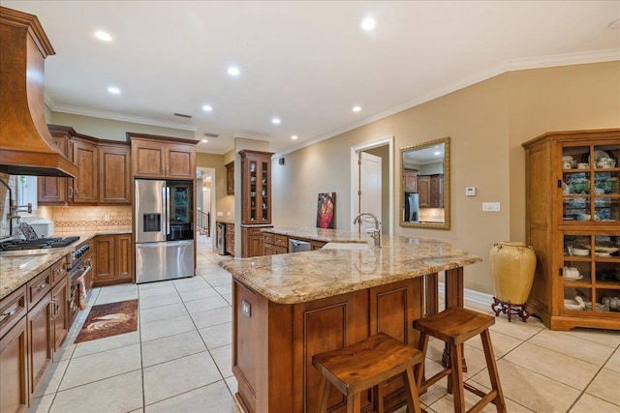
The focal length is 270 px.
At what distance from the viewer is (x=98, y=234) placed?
4.12 meters

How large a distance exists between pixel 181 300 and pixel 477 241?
13.0 feet

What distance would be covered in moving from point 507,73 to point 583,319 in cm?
274

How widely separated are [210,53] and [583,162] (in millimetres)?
4023

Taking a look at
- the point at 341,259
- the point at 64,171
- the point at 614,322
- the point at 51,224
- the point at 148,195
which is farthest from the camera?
the point at 148,195

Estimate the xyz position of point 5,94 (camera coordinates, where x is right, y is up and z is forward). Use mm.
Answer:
(-2077, 766, 1824)

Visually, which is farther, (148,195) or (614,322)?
(148,195)

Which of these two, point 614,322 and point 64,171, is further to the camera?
point 614,322

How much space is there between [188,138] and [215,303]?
339 centimetres

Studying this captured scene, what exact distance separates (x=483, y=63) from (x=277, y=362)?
370 cm

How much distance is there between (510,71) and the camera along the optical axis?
3.09 metres

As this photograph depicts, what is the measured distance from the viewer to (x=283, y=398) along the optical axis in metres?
1.28

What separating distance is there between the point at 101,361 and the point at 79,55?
3.06m

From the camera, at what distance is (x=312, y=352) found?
134 cm

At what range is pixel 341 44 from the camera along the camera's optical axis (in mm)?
2717

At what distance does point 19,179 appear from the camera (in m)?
3.12

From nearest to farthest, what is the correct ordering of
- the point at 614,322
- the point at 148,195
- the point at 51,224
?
the point at 614,322 < the point at 51,224 < the point at 148,195

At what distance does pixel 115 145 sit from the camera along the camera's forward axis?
4410 mm

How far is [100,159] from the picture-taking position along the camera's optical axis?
430 cm

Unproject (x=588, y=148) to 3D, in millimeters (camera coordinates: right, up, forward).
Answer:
(2775, 579, 2666)

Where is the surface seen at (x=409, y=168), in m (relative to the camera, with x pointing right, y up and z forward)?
(1.55, 0.59, 4.18)

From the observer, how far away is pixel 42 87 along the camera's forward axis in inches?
85.9

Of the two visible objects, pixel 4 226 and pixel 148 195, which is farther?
pixel 148 195
